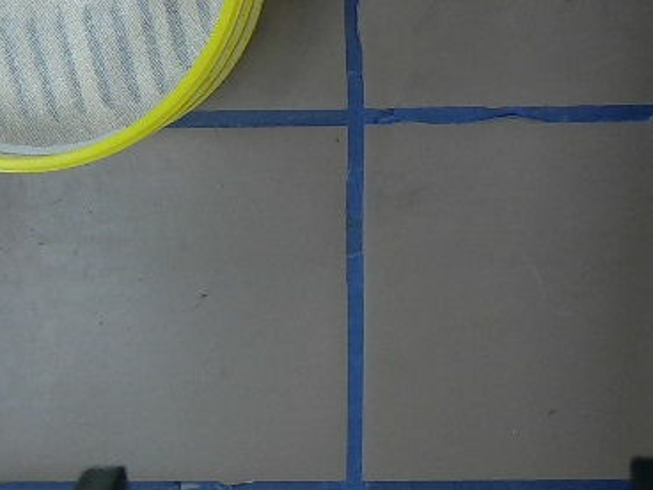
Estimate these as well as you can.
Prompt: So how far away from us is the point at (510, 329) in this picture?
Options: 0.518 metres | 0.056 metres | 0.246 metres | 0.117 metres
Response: 0.518 metres

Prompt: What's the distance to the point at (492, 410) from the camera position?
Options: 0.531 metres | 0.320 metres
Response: 0.531 metres

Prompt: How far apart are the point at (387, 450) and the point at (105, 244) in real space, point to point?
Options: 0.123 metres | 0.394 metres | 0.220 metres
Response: 0.220 metres

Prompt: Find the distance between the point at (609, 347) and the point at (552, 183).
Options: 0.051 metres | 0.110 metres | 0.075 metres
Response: 0.110 metres

